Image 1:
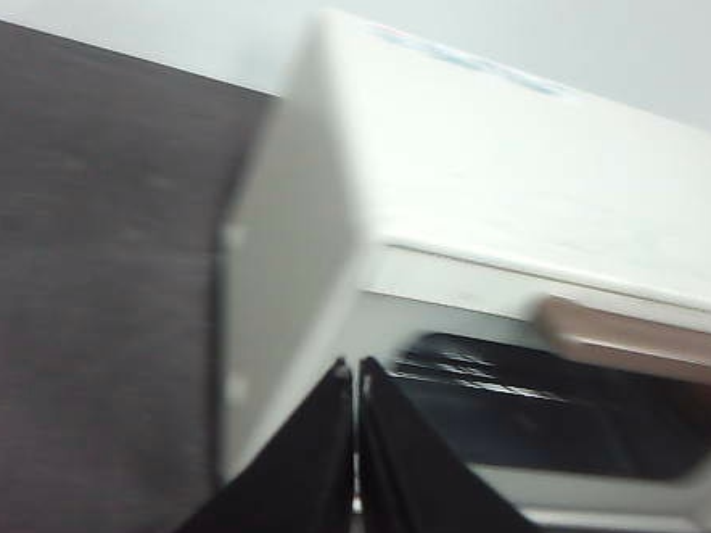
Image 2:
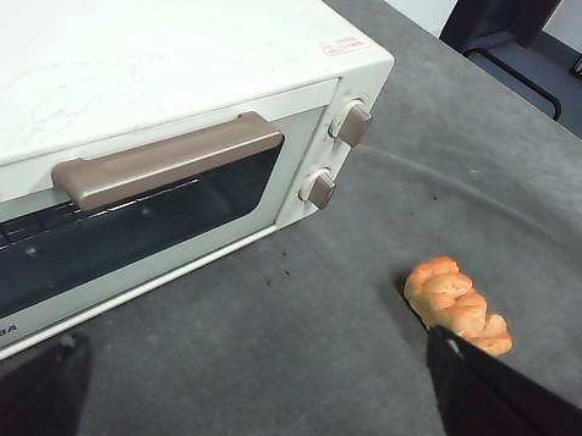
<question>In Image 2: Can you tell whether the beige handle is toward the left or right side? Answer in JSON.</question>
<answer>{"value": "left"}</answer>
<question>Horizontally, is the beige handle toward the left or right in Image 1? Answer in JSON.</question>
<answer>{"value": "right"}</answer>
